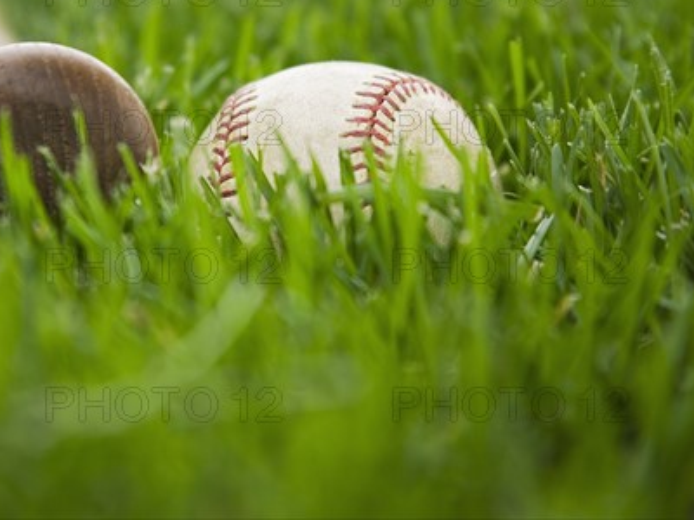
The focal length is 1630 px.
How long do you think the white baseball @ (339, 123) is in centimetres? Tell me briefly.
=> Around 6.7 centimeters long.
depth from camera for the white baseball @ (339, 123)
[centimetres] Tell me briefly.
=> Its depth is about 40.4 centimeters.
